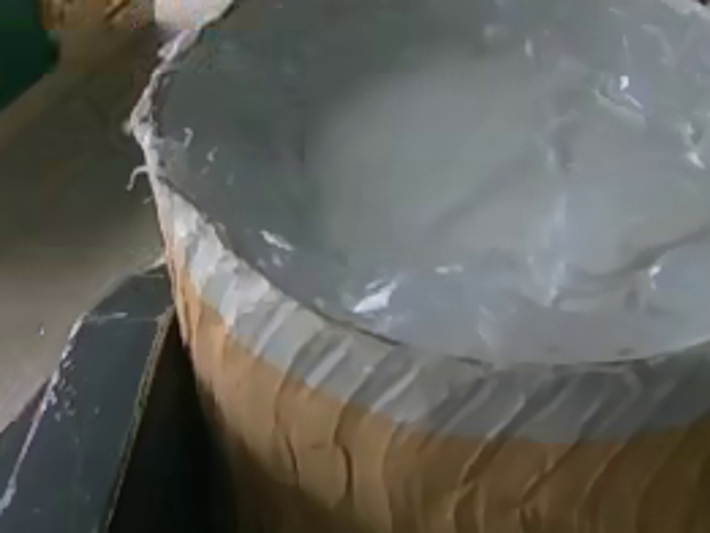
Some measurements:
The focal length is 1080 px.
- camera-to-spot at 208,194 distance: 6.9 centimetres.
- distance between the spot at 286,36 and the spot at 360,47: 0.6 centimetres.
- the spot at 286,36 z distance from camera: 8.4 centimetres.
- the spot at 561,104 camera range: 8.2 centimetres.
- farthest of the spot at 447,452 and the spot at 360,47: The spot at 360,47.
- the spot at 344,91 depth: 8.1 centimetres.
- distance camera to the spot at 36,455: 6.7 centimetres.
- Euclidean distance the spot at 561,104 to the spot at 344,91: 1.7 centimetres.
